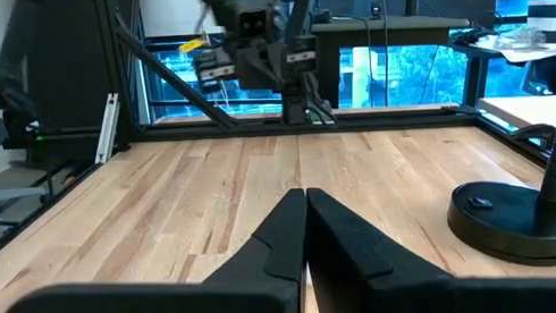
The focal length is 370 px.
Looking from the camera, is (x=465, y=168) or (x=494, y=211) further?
(x=465, y=168)

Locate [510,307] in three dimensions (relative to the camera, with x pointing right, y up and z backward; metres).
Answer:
(0.022, -0.015, -0.036)

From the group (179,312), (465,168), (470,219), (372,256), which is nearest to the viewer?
(179,312)

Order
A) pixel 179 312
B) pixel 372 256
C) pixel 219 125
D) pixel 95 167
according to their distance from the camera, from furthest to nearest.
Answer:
pixel 219 125 → pixel 95 167 → pixel 372 256 → pixel 179 312

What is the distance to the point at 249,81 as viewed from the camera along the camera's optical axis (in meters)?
0.498

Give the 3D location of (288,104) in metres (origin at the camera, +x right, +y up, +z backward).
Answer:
(0.022, 0.107, -0.760)

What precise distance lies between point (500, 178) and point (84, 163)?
30.03 inches

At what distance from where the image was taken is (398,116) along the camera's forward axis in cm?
81.7

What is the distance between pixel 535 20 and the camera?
211.6cm

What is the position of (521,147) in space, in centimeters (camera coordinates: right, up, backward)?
(40.2, 1.4, -61.1)

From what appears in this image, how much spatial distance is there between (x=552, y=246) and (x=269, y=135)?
0.523m

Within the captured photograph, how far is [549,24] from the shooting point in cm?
203.8

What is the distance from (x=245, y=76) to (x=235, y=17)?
0.280 ft

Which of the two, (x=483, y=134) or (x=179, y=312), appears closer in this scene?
(x=179, y=312)

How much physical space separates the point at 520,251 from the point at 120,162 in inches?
24.40

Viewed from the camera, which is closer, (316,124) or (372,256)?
(372,256)

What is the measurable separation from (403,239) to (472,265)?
0.070 metres

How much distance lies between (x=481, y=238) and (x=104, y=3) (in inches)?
28.49

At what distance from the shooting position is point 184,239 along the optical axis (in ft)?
1.418

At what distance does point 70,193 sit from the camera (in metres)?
0.571

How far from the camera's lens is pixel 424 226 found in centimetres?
42.9

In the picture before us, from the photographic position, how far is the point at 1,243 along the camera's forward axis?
0.443 metres

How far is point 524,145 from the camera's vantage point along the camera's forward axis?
1.981 feet
